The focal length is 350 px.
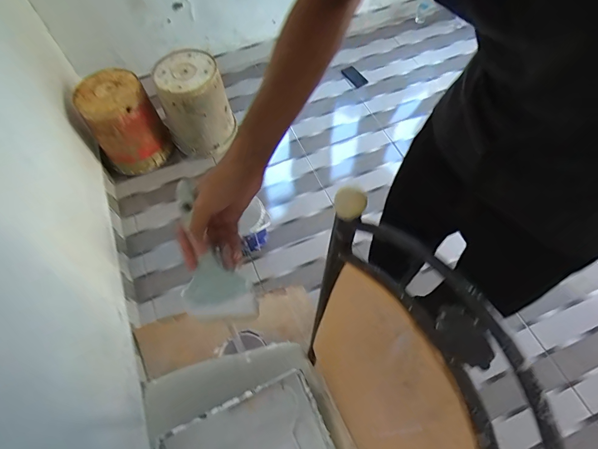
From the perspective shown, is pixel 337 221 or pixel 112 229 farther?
pixel 112 229

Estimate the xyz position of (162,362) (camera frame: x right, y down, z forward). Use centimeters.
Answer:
(-47.8, 47.8, 120.9)

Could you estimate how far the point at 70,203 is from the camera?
1.54 m

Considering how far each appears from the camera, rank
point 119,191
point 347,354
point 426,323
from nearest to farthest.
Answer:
point 426,323, point 347,354, point 119,191

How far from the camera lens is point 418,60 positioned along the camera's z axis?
2107mm

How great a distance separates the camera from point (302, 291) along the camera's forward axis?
136.9 cm

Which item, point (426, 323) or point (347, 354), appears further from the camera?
point (347, 354)

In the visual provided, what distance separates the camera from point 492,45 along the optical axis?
1.678 feet

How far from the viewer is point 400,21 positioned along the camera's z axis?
225.4cm

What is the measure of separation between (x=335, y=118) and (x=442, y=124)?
1321 mm

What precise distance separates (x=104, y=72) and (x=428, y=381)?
167.0 cm

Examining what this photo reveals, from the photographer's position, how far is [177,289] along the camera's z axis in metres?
1.40

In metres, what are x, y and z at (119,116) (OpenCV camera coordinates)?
(-0.712, -0.426, 1.363)

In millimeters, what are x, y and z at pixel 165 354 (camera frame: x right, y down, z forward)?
(-469, 454, 1215)

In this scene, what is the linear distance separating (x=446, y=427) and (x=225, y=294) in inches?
11.46

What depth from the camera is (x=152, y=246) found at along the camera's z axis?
1505mm

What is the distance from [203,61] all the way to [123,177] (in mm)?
673

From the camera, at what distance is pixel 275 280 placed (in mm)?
1389

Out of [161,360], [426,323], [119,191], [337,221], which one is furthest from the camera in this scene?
[119,191]

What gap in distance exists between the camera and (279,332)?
50.29 inches

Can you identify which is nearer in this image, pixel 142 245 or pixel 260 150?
pixel 260 150

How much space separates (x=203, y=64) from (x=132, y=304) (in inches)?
40.65

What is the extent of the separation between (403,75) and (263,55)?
2.725 feet
